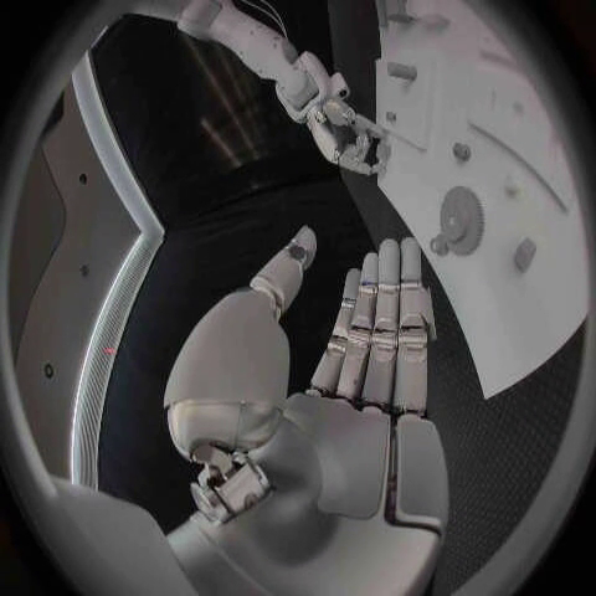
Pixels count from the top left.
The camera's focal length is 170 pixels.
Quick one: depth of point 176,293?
~104.0 centimetres
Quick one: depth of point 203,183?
~122.2 centimetres
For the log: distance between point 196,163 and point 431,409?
~172.2 centimetres
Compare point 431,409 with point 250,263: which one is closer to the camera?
point 431,409
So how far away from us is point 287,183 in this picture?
~142.8 centimetres
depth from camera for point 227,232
~126.7 centimetres
